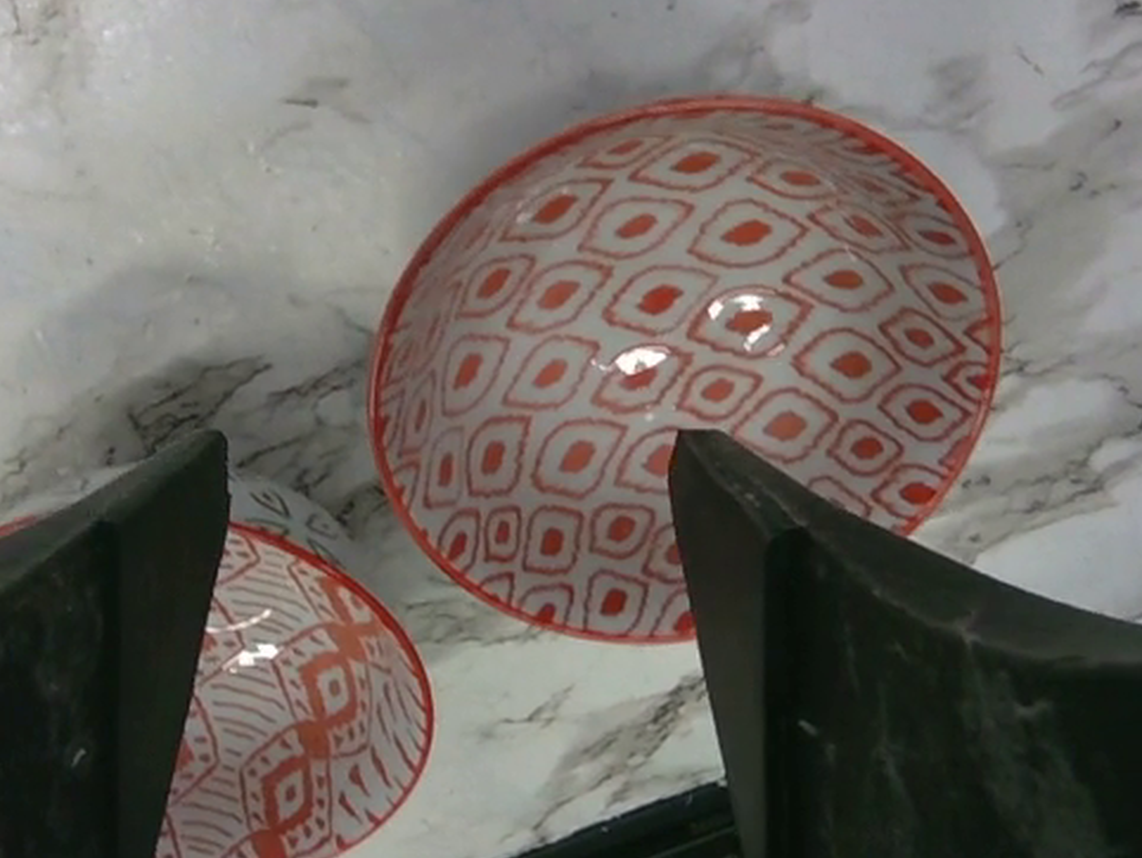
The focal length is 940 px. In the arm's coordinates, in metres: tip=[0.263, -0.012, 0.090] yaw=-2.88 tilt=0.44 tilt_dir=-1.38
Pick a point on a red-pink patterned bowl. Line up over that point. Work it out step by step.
Red-pink patterned bowl: pixel (749, 269)
Going straight down, the gripper lands at: (447, 322)
Offset right in the image ≈ 0.068 m
Offset up in the image ≈ 0.003 m
Image right, in the arm's axes = (cos(yaw), sin(yaw)) = (cos(-2.88), sin(-2.88)) = (-0.966, -0.259)
Image up, in the arm's axes = (-sin(yaw), cos(yaw)) = (0.259, -0.966)
Move = offset right × image right + offset up × image up = 0.068 × (-0.966, -0.259) + 0.003 × (0.259, -0.966) = (-0.065, -0.021) m
Goal = tip + move = (0.263, -0.012) + (-0.065, -0.021) = (0.198, -0.033) m
Length of the move = √((-0.065)² + (-0.021)²) = 0.068 m
Lined up to begin with (within 0.02 m)? 0.068 ≥ 0.02, so no
